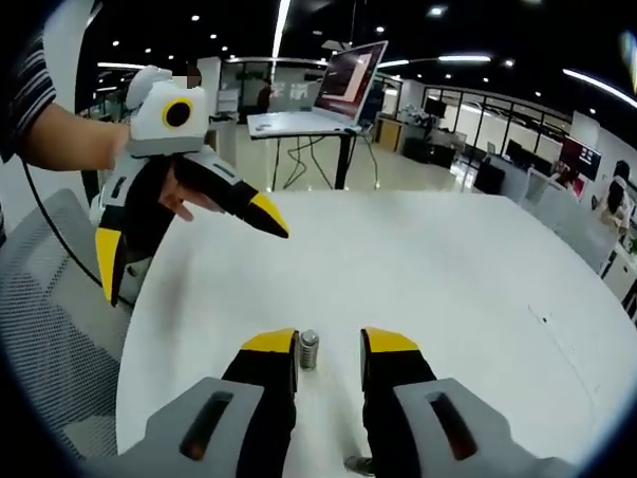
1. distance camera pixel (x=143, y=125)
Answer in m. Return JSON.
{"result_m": 0.12}
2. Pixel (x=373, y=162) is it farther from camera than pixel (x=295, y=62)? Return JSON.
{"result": false}
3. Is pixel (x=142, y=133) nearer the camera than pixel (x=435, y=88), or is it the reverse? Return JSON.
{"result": "pixel (x=142, y=133)"}
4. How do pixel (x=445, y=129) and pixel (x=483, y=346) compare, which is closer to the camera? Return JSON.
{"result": "pixel (x=483, y=346)"}
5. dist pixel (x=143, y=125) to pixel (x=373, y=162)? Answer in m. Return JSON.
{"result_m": 4.05}
